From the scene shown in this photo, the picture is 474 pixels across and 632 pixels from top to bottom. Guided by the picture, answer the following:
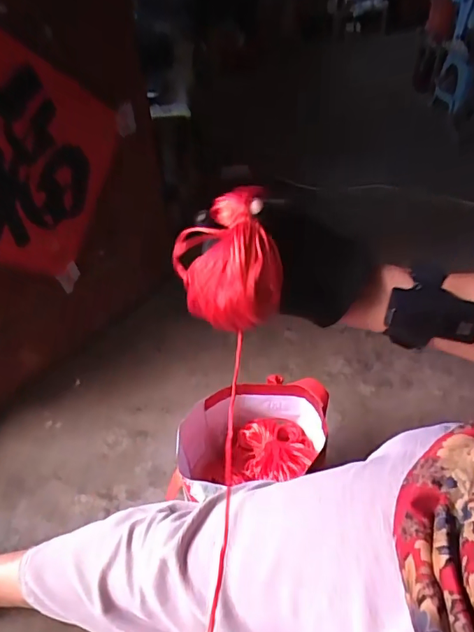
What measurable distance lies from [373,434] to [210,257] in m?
0.65

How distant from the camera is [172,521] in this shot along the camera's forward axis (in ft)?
1.68

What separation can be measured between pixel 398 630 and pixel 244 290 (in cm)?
27.0

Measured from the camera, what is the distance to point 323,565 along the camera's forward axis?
0.39 m

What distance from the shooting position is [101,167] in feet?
3.74

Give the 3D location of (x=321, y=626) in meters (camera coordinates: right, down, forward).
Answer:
(0.069, 0.253, 0.378)

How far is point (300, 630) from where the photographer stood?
0.39 metres

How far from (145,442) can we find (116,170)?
674mm

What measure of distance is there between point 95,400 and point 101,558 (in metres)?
0.47

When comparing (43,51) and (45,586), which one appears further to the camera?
(43,51)

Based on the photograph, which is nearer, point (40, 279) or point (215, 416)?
point (215, 416)

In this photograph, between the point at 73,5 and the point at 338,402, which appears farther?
the point at 338,402

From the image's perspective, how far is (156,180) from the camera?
1.29 m

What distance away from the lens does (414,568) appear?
12.40 inches

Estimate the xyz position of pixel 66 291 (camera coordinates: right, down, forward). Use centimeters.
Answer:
(-38.1, -5.6, 104.2)

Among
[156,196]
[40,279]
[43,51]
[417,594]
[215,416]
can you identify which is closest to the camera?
[417,594]

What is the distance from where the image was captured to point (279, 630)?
0.40m

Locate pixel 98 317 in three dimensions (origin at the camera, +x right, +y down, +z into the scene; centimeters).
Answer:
(-33.4, 0.3, 112.5)

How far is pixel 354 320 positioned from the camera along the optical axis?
1.385ft

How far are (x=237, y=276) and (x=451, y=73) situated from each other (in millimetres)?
1858

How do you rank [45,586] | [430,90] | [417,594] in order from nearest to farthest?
[417,594]
[45,586]
[430,90]

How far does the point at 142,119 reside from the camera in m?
1.10

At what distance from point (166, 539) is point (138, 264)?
0.82 meters
